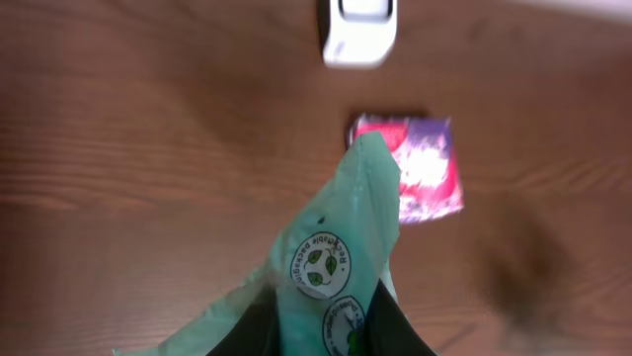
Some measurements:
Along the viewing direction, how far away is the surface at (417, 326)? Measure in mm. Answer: roughly 416 mm
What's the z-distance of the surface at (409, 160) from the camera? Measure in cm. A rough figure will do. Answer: roughly 37 cm
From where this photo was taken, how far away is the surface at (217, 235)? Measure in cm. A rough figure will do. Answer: roughly 36 cm
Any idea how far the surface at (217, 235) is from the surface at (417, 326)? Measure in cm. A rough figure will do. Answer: roughly 28 cm
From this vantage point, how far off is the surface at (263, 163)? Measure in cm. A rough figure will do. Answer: roughly 39 cm
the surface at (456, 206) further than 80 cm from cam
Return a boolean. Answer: false
